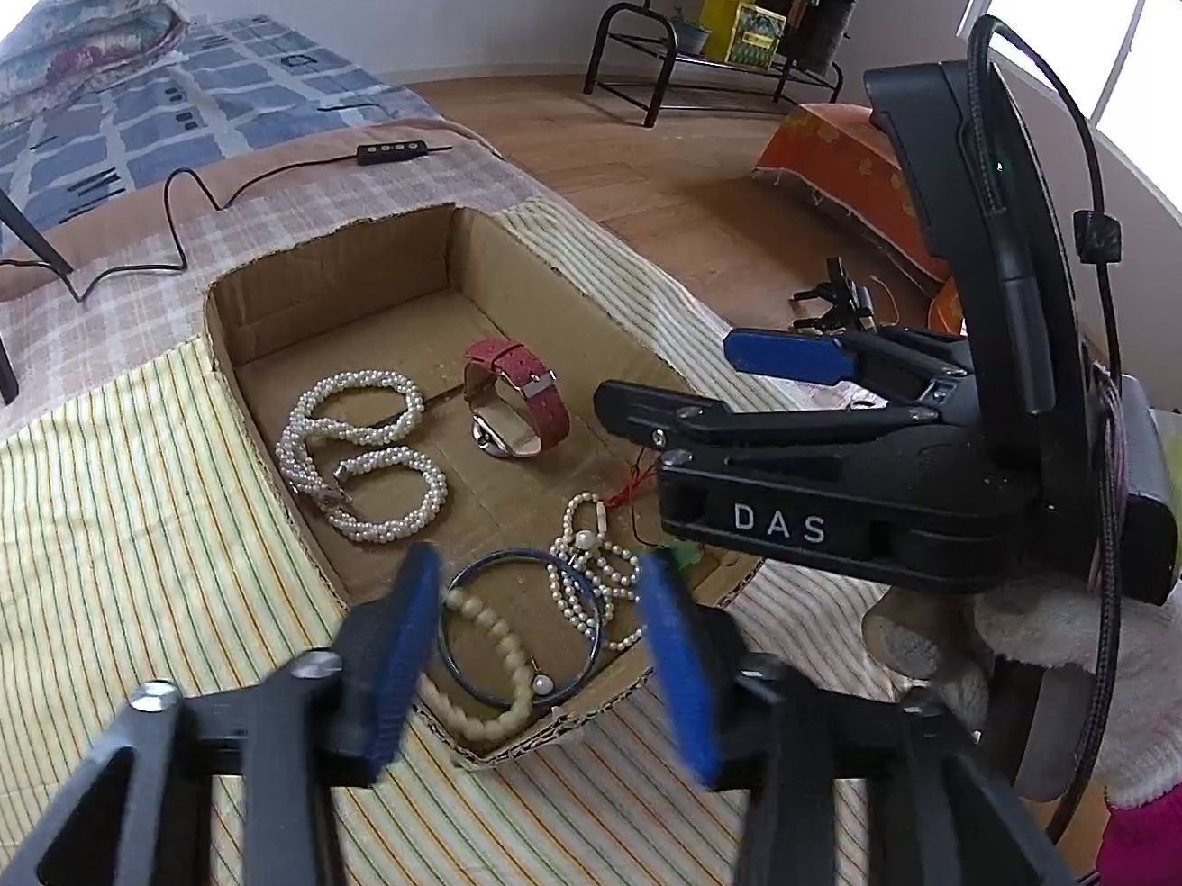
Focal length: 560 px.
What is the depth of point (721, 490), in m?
0.11
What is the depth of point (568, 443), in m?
0.29
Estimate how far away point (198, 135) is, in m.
0.52
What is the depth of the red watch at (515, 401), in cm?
27.8
